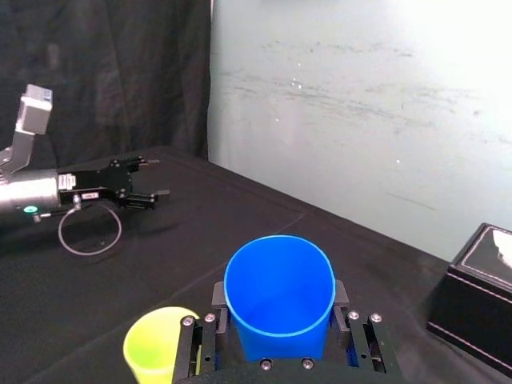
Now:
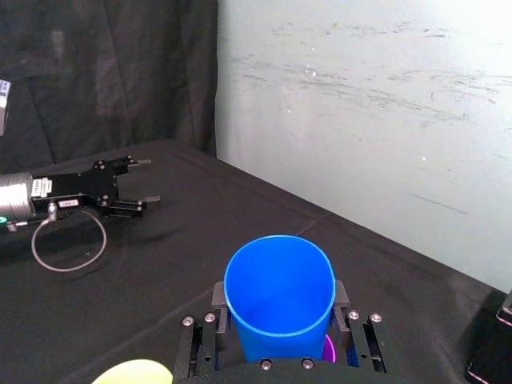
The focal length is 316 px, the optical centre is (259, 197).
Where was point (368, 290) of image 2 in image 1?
[350, 268]
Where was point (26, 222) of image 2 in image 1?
[49, 214]
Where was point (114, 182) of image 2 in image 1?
[128, 177]
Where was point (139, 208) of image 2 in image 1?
[152, 200]
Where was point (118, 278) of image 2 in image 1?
[132, 262]
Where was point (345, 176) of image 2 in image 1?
[329, 179]
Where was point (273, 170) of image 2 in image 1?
[262, 175]
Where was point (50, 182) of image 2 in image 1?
[74, 177]
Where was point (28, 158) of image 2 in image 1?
[34, 162]
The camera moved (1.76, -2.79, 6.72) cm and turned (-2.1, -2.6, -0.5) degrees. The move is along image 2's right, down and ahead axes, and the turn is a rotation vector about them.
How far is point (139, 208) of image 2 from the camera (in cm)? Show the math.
Same point in image 1: (152, 200)
Lens distortion: small
With the camera's turn undone = (152, 200) rotated by (2.1, 2.6, 0.5) degrees = (168, 188)
Disparity in x = 168 - 139 = 29 px
Pixels from centre = 168 - 259 = -91 px
Depth = (focal length * move right - pixels from centre * move ahead) / disparity = (316 * 1.76 - (-91) * 6.72) / 29 = (556.16 - (-611.52)) / 29 = 1167.68 / 29 = 40.3 cm
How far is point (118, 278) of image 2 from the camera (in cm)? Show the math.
Same point in image 1: (132, 262)
Lens distortion: small
With the camera's turn undone = (132, 262) rotated by (2.1, 2.6, 0.5) degrees = (149, 248)
Disparity in x = 149 - 118 = 31 px
Pixels from centre = 149 - 259 = -110 px
Depth = (focal length * move right - pixels from centre * move ahead) / disparity = (316 * 1.76 - (-110) * 6.72) / 31 = (556.16 - (-739.2)) / 31 = 1295.36 / 31 = 41.8 cm
